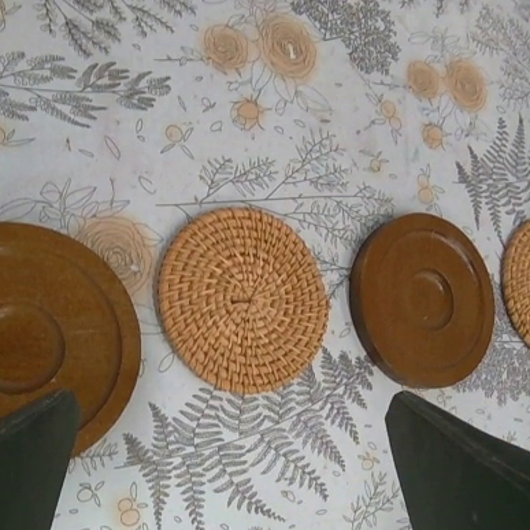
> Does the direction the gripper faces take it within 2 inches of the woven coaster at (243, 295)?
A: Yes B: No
B
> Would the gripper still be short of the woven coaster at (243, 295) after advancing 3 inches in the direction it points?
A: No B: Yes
B
